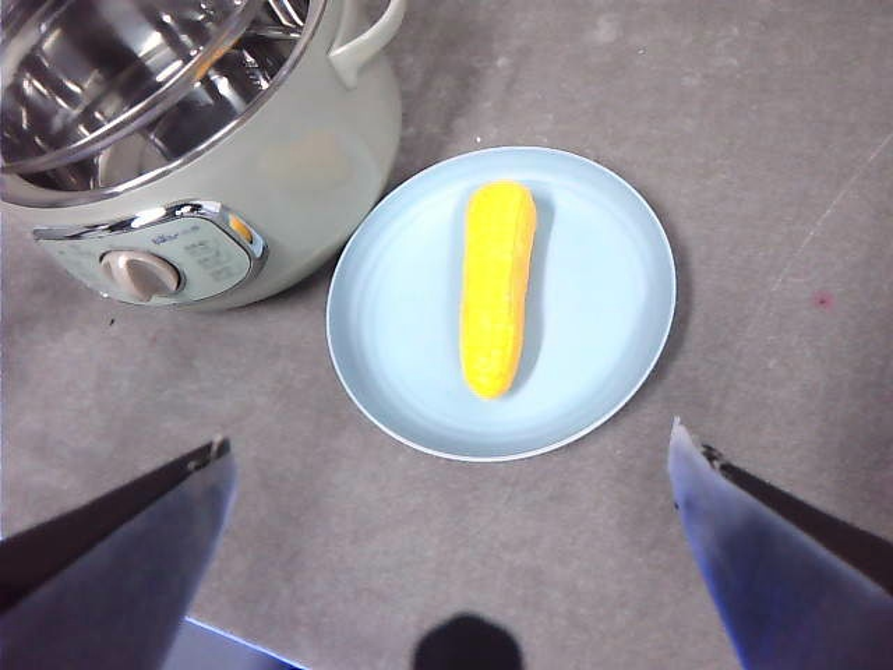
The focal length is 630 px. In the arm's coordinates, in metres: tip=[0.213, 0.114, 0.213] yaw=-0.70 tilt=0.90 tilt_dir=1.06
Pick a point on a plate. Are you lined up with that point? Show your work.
Plate: pixel (603, 272)
Spot straight below the gripper: (547, 584)
Offset right in the image ≈ 0.045 m
Offset up in the image ≈ 0.167 m
Image right, in the arm's axes = (cos(yaw), sin(yaw)) = (cos(-0.70), sin(-0.70)) = (0.765, -0.644)
Image up, in the arm's axes = (-sin(yaw), cos(yaw)) = (0.644, 0.765)
Move = offset right × image right + offset up × image up = 0.045 × (0.765, -0.644) + 0.167 × (0.644, 0.765) = (0.142, 0.099) m
Target = tip + move = (0.213, 0.114) + (0.142, 0.099) = (0.355, 0.213) m
Length of the move = √(0.142² + 0.099²) = 0.173 m
Lined up (within 0.02 m)? 0.173 ≥ 0.02, so no
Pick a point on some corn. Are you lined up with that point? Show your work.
Corn: pixel (500, 217)
Spot straight below the gripper: (547, 584)
Offset right in the image ≈ -0.011 m
Offset up in the image ≈ 0.190 m
Image right, in the arm's axes = (cos(yaw), sin(yaw)) = (cos(-0.70), sin(-0.70)) = (0.765, -0.644)
Image up, in the arm's axes = (-sin(yaw), cos(yaw)) = (0.644, 0.765)
Move = offset right × image right + offset up × image up = -0.011 × (0.765, -0.644) + 0.190 × (0.644, 0.765) = (0.114, 0.152) m
Target = tip + move = (0.213, 0.114) + (0.114, 0.152) = (0.327, 0.266) m
Length of the move = √(0.114² + 0.152²) = 0.190 m
Lined up (within 0.02 m)? 0.190 ≥ 0.02, so no
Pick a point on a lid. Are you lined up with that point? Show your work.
Lid: pixel (94, 69)
Spot straight below the gripper: (547, 584)
Offset right in the image ≈ -0.273 m
Offset up in the image ≈ 0.314 m
Image right, in the arm's axes = (cos(yaw), sin(yaw)) = (cos(-0.70), sin(-0.70)) = (0.765, -0.644)
Image up, in the arm's axes = (-sin(yaw), cos(yaw)) = (0.644, 0.765)
Move = offset right × image right + offset up × image up = -0.273 × (0.765, -0.644) + 0.314 × (0.644, 0.765) = (-0.007, 0.416) m
Target = tip + move = (0.213, 0.114) + (-0.007, 0.416) = (0.206, 0.530) m
Length of the move = √((-0.007)² + 0.416²) = 0.416 m
Lined up (within 0.02 m)? 0.416 ≥ 0.02, so no
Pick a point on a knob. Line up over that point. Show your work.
Knob: pixel (144, 275)
Spot straight below the gripper: (547, 584)
Offset right in the image ≈ -0.202 m
Offset up in the image ≈ 0.151 m
Image right, in the arm's axes = (cos(yaw), sin(yaw)) = (cos(-0.70), sin(-0.70)) = (0.765, -0.644)
Image up, in the arm's axes = (-sin(yaw), cos(yaw)) = (0.644, 0.765)
Move = offset right × image right + offset up × image up = -0.202 × (0.765, -0.644) + 0.151 × (0.644, 0.765) = (-0.057, 0.246) m
Target = tip + move = (0.213, 0.114) + (-0.057, 0.246) = (0.156, 0.360) m
Length of the move = √((-0.057)² + 0.246²) = 0.253 m
Already lined up (within 0.02 m)? 0.253 ≥ 0.02, so no
